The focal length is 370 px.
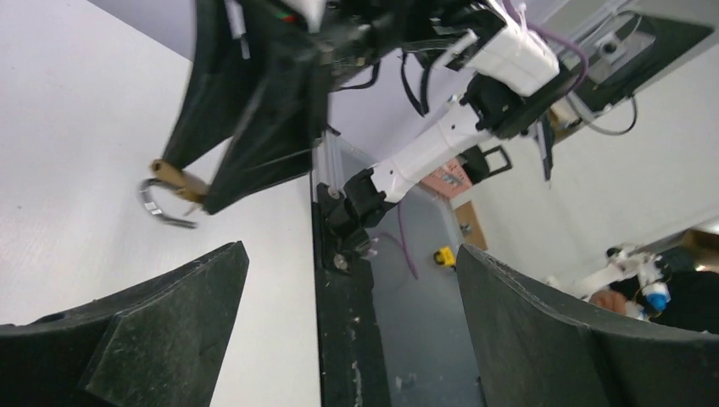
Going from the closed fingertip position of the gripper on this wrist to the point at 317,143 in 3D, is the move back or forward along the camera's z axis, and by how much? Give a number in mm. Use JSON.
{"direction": "forward", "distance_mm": 109}

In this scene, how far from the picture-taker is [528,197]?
2.650 meters

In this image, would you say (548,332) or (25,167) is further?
(25,167)

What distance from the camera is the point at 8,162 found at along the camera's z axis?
0.388 m

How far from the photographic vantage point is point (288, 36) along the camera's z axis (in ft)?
0.635

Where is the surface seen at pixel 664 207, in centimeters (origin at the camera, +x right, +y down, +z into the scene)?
(166.8, -0.1, 202.3)

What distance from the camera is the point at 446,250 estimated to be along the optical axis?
947 mm

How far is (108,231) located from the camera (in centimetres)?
42.3

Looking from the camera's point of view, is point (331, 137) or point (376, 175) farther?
point (331, 137)

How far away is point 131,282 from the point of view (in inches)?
16.20

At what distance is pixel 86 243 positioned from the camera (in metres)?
0.399

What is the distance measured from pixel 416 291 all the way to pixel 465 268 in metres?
0.701

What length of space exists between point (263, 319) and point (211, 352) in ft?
1.360

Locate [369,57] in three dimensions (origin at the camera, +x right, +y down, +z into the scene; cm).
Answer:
(0.3, -10.7, 26.1)

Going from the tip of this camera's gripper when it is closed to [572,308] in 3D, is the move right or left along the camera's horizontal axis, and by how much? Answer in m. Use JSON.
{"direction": "right", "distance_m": 0.051}

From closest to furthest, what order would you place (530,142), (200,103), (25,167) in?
(200,103) < (25,167) < (530,142)

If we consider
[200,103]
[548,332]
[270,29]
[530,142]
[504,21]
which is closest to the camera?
[548,332]

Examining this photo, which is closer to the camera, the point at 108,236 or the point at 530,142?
the point at 108,236

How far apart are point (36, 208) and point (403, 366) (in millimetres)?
569

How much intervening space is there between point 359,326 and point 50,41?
2.024ft

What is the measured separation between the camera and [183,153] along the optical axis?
0.243 m

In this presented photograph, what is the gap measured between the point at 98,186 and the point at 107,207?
0.030 m

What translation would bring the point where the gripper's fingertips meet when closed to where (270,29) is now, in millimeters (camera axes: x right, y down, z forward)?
(-47, -114, 50)

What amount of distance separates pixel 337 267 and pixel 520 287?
57.8 centimetres

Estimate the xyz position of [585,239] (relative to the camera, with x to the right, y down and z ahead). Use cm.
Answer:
(137.1, 19.9, 226.5)

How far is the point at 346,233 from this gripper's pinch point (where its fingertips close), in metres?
0.540

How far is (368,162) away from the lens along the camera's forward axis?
97.8 centimetres
